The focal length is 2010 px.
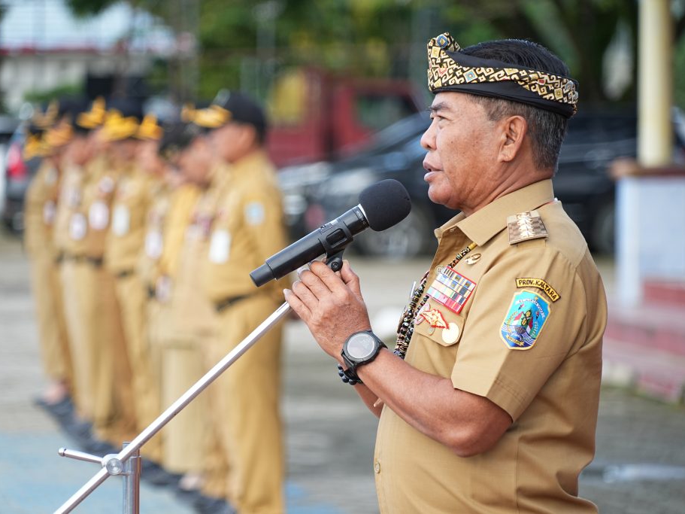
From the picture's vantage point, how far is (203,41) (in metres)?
55.1

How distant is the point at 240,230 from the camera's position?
9372mm

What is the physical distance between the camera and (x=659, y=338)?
48.9 ft

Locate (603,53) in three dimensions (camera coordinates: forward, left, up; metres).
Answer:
(35.85, -4.65, 3.62)

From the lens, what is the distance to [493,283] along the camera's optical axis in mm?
3996

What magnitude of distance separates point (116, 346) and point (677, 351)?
162 inches

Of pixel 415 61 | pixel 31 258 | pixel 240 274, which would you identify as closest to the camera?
pixel 240 274

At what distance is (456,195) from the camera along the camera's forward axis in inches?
169

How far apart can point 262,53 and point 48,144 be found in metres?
32.1

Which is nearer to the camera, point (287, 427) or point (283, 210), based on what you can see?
point (283, 210)

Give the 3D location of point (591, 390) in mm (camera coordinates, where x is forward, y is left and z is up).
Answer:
(4145, -513, -274)

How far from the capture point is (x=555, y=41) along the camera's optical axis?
55587 mm

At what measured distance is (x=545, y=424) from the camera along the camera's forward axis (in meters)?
4.02

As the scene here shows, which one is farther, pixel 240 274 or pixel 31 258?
pixel 31 258

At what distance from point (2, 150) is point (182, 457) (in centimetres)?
2846

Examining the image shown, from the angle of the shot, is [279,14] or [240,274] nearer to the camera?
[240,274]

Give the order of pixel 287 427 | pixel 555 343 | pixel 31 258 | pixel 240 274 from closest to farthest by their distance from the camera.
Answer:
pixel 555 343 → pixel 240 274 → pixel 287 427 → pixel 31 258

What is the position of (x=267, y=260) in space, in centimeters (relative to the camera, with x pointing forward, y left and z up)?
(409, 15, -1)

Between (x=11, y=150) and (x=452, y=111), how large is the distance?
30.4 metres

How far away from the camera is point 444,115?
423 centimetres

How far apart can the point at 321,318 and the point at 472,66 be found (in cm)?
60

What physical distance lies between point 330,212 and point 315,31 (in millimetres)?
25675

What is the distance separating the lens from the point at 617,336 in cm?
1582
